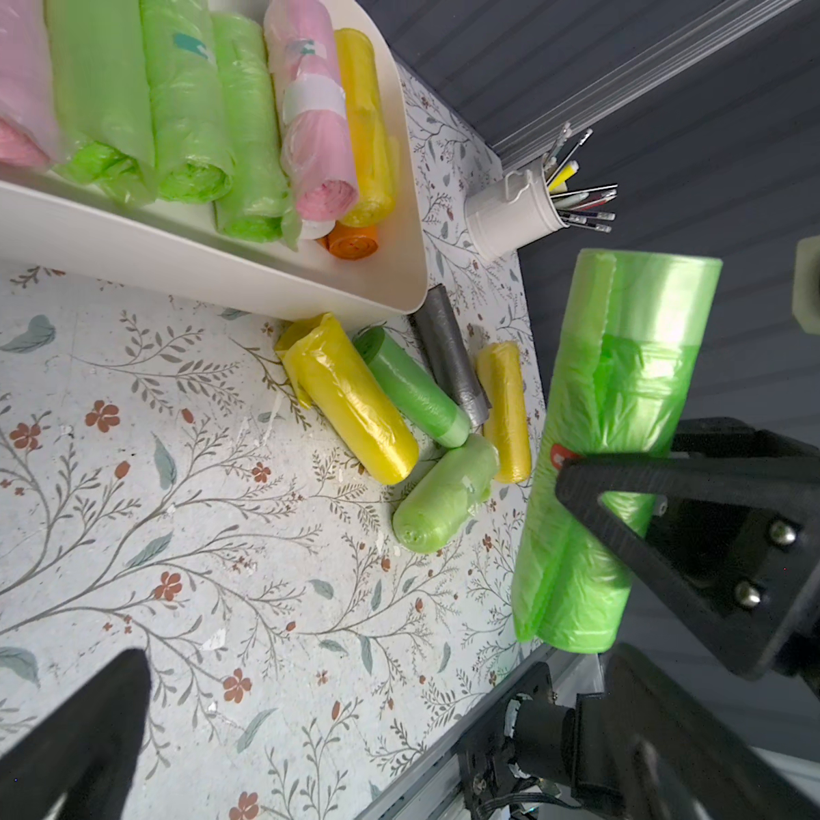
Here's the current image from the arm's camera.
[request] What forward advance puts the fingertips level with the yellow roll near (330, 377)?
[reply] 0.241 metres
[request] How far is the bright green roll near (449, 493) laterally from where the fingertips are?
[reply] 0.067 metres right
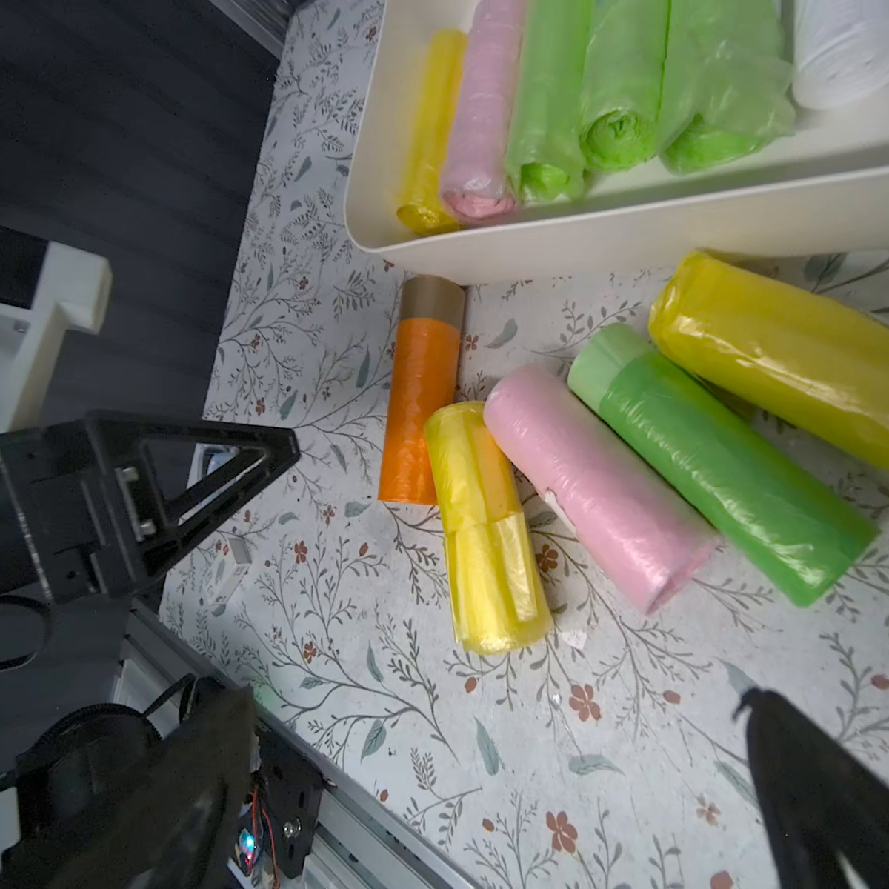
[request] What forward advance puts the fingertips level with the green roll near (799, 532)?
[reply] 0.095 metres
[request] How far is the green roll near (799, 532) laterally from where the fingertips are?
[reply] 0.113 metres right
